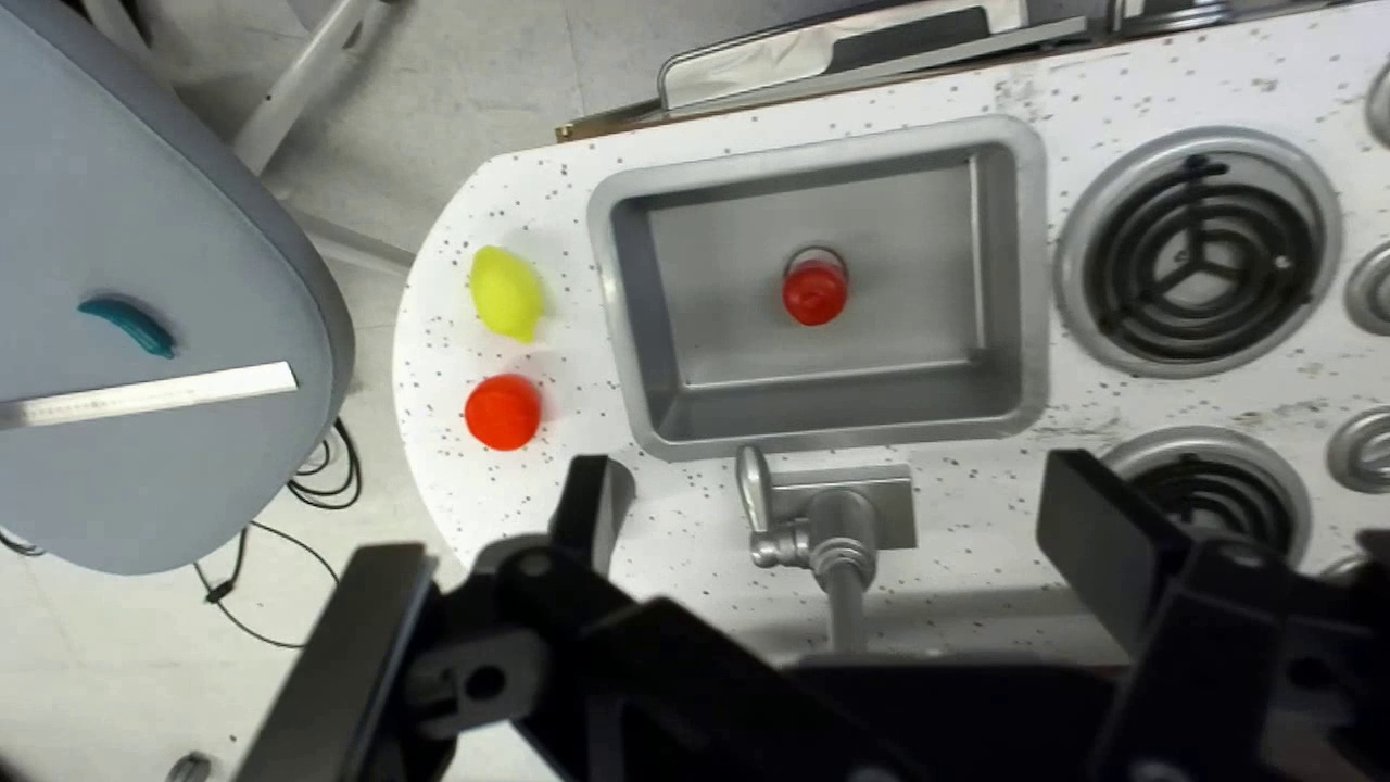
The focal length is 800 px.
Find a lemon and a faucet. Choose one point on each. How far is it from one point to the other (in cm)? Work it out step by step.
Lemon: pixel (504, 284), depth ≈ 45.2 cm
Faucet: pixel (822, 541), depth ≈ 44.1 cm
Gap across the image ≈ 23.0 cm
Depth gap = 45.2 - 44.1 = 1.1 cm
Total distance = √(gap across the image² + depth gap²) = √(23.0² + 1.1²) = 23.0 cm
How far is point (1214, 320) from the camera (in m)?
0.414
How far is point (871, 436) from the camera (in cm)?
47.9
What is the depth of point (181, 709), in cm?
154.7
